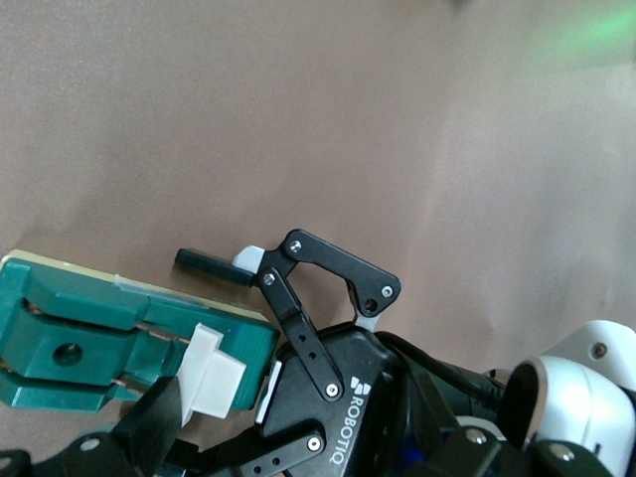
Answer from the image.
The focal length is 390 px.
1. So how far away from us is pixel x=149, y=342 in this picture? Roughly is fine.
16 centimetres
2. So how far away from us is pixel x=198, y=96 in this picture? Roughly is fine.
19 centimetres
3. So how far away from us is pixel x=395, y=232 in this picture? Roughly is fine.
26 centimetres
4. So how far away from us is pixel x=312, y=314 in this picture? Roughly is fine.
24 centimetres
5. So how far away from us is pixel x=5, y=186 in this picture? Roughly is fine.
15 centimetres
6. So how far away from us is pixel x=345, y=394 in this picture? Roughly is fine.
17 centimetres
